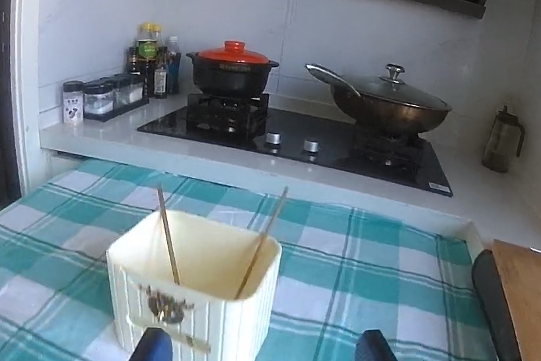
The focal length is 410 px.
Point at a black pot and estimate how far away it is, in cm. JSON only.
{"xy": [215, 75], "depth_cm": 98.3}
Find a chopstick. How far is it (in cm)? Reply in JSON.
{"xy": [285, 189], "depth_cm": 79.8}
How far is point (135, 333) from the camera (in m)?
0.41
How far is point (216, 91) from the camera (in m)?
1.02
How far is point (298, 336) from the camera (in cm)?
49.2
